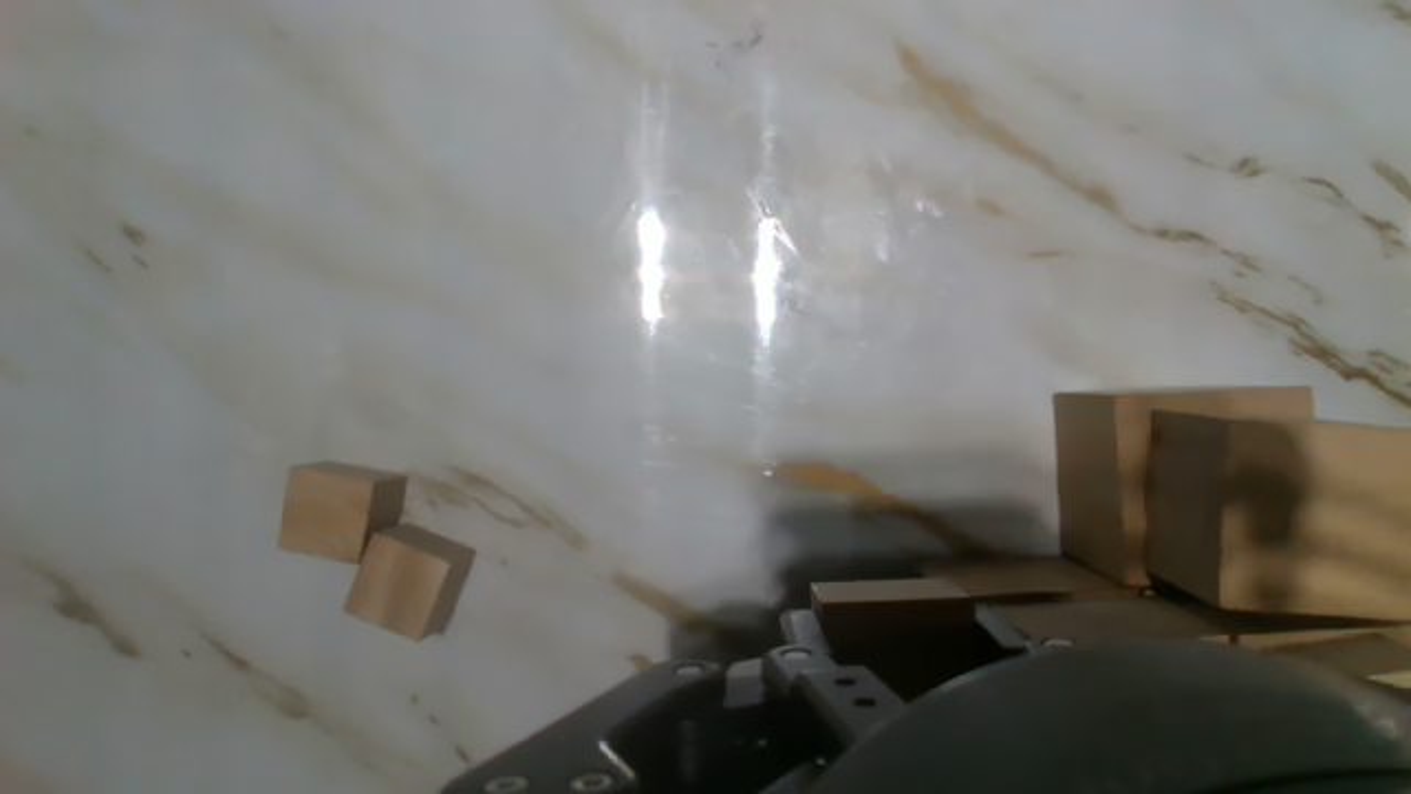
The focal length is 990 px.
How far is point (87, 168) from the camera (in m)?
0.378
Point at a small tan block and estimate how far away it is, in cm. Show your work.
Location: (345, 497)
Opposite edges: (333, 559), (350, 466)
Size in pixels = √((350 − 333)² + (559 − 466)²) = 95 px
Physical size ≈ 3.3 cm
Distance from the camera = focal length × physical size / size in pixels = 990 × 3.3 / 95 = 34.4 cm
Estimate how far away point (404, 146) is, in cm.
37.2
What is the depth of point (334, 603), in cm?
37.7
